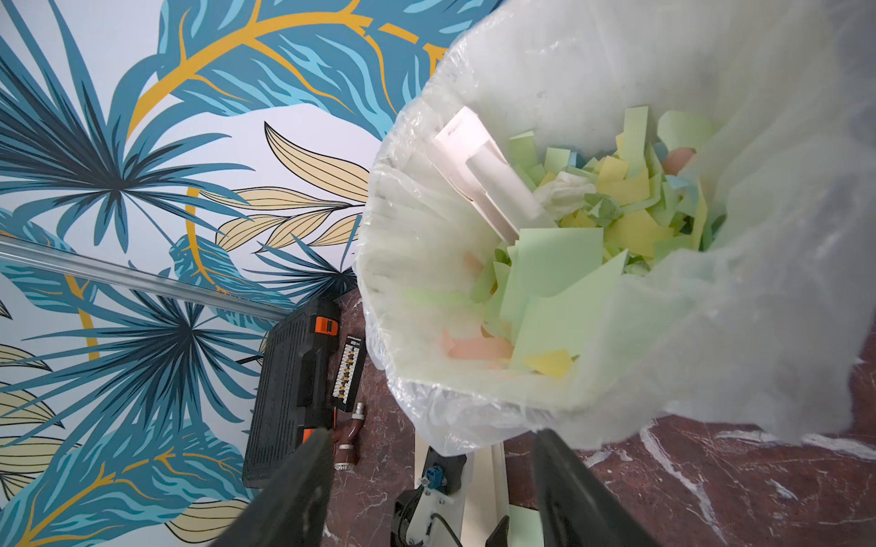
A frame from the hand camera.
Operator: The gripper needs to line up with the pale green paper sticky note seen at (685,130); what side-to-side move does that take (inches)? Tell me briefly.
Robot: Close to 4.6 inches right.
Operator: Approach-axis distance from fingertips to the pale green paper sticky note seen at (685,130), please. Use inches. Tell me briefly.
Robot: 3.6 inches ahead.
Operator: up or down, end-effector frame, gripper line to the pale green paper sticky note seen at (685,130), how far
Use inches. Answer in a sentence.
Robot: Moving 3.1 inches up aligns it.
